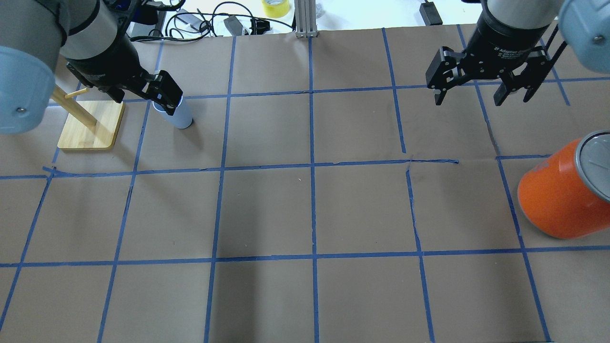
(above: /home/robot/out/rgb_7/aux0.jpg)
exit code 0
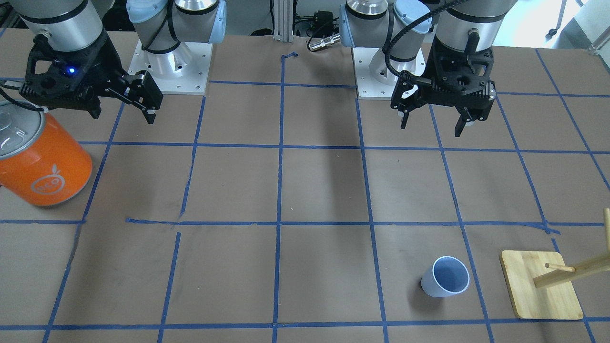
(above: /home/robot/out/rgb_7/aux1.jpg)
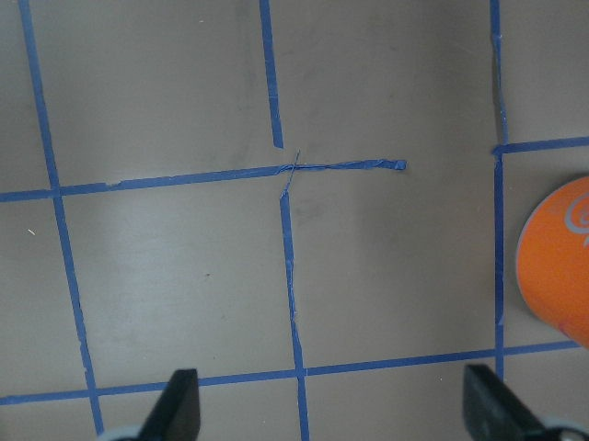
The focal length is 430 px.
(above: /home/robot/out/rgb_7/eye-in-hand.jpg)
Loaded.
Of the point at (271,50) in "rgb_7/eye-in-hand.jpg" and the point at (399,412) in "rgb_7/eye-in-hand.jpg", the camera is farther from the point at (399,412) in "rgb_7/eye-in-hand.jpg".
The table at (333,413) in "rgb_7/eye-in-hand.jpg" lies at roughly 51cm from the camera.
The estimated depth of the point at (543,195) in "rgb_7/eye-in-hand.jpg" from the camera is 48cm.
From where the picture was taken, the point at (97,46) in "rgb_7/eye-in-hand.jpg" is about 44cm away.
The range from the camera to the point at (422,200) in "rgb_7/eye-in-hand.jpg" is 47cm.
